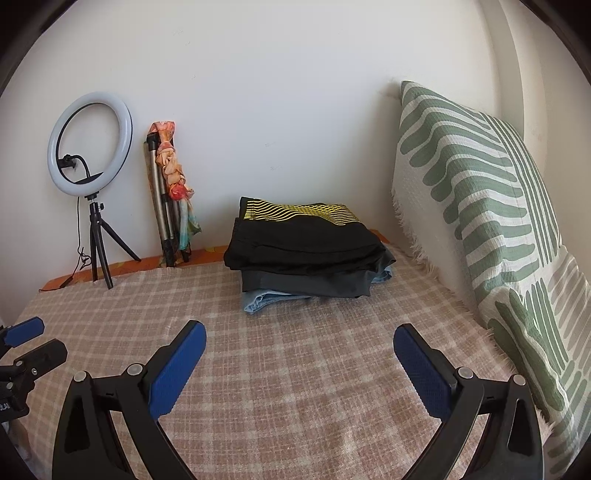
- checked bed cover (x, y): (296,388)
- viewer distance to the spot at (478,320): 30 cm
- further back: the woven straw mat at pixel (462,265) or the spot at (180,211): no woven straw mat in view
